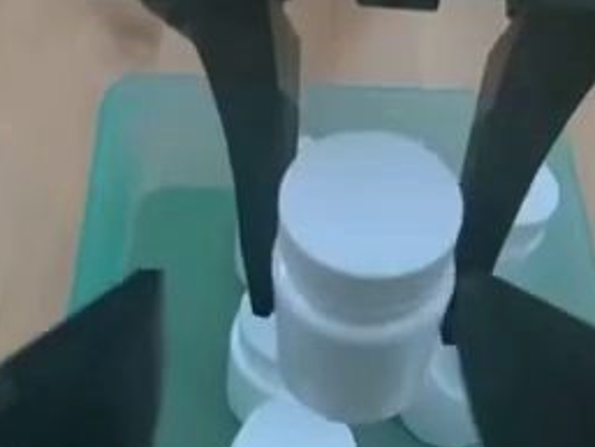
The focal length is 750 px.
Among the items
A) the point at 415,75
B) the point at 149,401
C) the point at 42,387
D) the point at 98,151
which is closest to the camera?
the point at 42,387

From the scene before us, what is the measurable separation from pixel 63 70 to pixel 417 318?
11.18 inches

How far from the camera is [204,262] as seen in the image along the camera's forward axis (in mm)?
328

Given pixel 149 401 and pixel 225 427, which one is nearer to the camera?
pixel 149 401

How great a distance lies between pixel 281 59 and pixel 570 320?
88 millimetres

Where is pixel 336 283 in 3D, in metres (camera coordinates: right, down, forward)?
(0.007, 0.011, 0.141)

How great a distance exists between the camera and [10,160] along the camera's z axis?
13.55 inches

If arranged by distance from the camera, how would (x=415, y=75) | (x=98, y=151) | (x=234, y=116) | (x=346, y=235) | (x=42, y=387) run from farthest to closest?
(x=415, y=75) → (x=98, y=151) → (x=234, y=116) → (x=346, y=235) → (x=42, y=387)

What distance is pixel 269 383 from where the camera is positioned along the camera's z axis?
245 mm

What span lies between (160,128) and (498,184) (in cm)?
18.6

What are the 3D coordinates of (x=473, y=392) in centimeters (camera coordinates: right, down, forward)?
(2.3, 2.2, 10.3)

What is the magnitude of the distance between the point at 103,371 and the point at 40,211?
271mm

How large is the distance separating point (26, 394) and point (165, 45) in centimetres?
34.6

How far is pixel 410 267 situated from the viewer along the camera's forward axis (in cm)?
13.7

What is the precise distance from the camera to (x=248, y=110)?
0.528ft

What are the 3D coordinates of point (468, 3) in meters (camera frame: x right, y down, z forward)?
(0.097, -0.126, 0.435)

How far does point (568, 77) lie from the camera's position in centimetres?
15.2

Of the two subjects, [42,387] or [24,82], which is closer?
[42,387]

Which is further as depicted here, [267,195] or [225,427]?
[225,427]

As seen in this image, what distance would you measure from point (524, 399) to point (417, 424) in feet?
0.69

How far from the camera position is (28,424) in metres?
0.06

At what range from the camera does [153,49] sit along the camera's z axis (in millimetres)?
390

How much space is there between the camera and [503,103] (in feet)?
0.51
